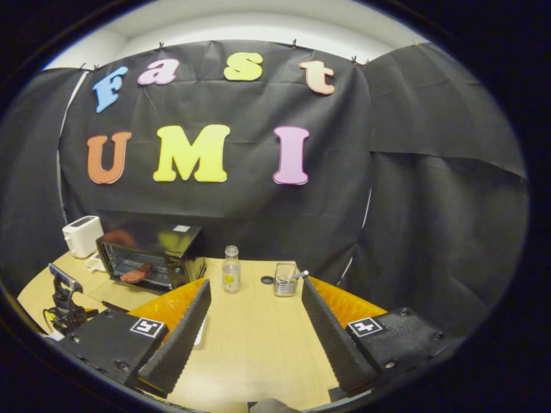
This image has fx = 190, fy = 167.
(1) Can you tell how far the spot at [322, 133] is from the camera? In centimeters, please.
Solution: around 78.2 cm
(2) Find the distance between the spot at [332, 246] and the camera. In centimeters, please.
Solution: around 90.6 cm
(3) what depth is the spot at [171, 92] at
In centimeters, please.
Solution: around 62.6 cm
